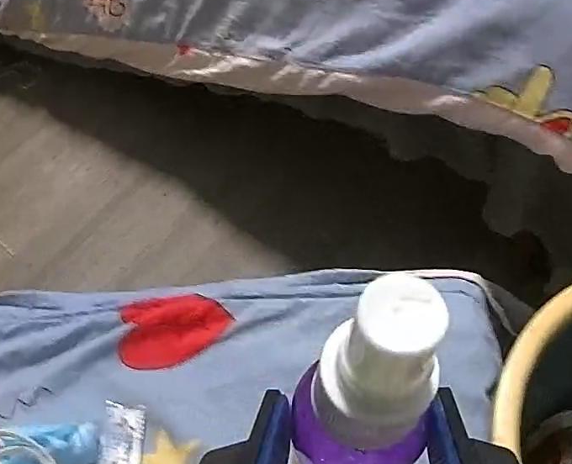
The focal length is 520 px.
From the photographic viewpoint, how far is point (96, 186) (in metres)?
0.92

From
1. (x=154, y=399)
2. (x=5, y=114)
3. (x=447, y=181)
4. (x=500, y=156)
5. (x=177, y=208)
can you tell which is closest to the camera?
(x=154, y=399)

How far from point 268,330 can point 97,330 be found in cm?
14.0

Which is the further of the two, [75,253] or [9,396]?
[75,253]

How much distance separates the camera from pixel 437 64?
37.1cm

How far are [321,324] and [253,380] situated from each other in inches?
2.44

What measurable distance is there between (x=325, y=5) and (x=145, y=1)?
1.194 ft

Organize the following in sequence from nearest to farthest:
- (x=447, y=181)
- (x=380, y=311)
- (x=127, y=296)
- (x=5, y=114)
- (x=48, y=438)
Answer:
1. (x=380, y=311)
2. (x=48, y=438)
3. (x=127, y=296)
4. (x=447, y=181)
5. (x=5, y=114)

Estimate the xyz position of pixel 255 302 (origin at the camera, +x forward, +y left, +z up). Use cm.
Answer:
(37.6, 2.3, -5.1)

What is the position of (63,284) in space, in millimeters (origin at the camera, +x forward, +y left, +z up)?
(775, 360, -76)

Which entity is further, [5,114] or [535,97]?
[5,114]

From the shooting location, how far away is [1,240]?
0.89 m

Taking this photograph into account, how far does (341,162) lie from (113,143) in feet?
1.56

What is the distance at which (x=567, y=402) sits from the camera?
15.53 inches

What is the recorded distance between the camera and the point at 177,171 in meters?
0.89

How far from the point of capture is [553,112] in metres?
0.29

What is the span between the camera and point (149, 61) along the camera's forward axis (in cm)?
78.4

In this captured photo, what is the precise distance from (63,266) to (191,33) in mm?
419

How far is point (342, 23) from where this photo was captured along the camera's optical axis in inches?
18.89

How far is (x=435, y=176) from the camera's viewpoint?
76.6 centimetres

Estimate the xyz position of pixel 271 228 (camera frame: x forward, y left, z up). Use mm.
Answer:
(763, 22, 6)

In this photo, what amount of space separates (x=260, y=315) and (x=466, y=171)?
0.31 m

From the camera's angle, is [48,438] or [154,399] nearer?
[48,438]
